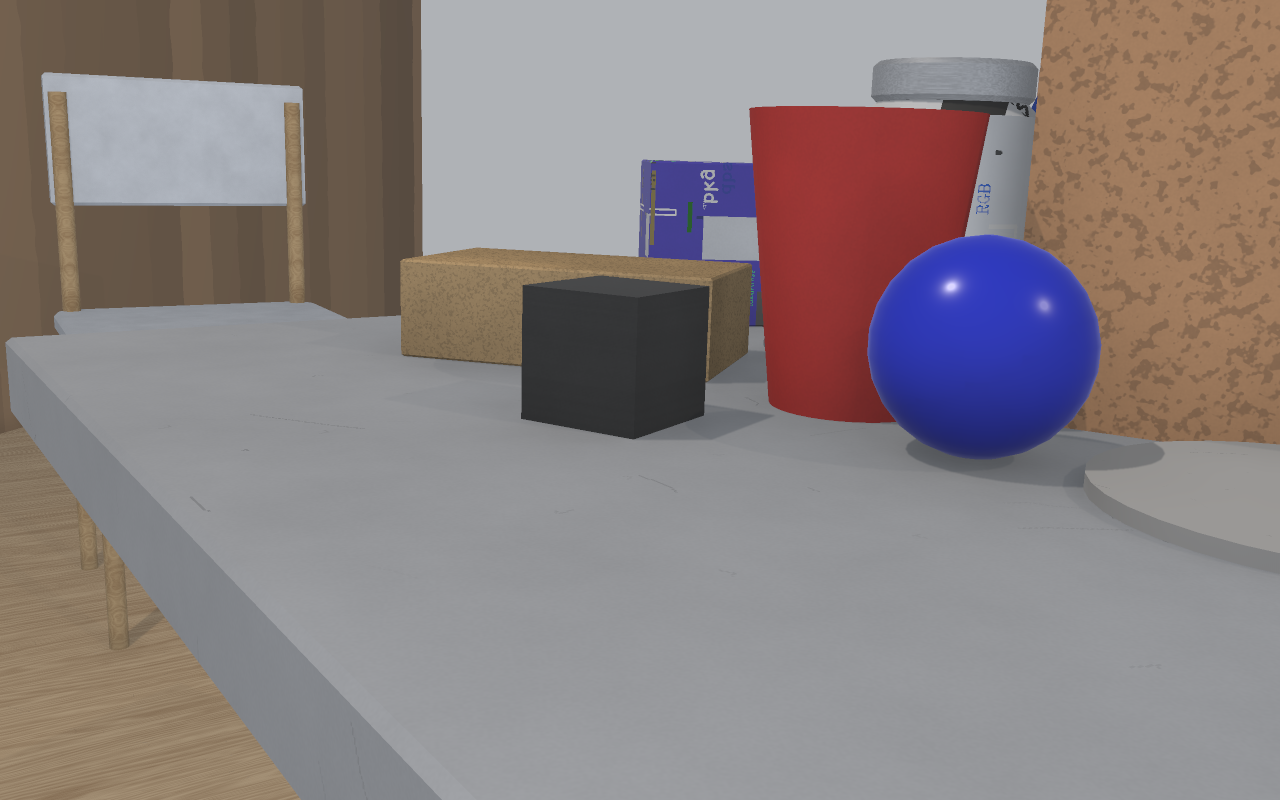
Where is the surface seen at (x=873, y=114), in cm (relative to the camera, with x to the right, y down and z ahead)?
(6.2, -7.6, 31.2)

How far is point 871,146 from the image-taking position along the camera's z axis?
31.5 centimetres

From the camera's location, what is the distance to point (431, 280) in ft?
1.356

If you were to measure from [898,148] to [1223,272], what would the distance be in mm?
92

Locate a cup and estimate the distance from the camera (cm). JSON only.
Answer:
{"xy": [848, 235], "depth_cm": 32.3}

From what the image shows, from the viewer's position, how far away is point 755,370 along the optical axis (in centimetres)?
41.7

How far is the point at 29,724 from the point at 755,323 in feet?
4.569

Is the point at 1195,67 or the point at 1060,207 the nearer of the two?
the point at 1195,67

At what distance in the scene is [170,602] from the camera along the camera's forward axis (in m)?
0.251

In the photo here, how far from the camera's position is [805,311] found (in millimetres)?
336

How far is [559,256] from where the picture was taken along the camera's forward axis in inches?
17.52

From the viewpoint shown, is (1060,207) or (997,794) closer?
(997,794)

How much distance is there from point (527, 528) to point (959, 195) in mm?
167

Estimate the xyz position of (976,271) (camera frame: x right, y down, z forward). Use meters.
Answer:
(0.079, -0.030, 0.278)

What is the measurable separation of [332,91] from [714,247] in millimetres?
4277

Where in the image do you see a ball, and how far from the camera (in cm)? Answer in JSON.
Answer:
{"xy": [984, 347], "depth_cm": 27.2}

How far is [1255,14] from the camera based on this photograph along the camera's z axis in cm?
30.0

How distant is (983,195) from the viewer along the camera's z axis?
1.410ft

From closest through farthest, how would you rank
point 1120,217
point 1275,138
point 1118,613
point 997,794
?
1. point 997,794
2. point 1118,613
3. point 1275,138
4. point 1120,217
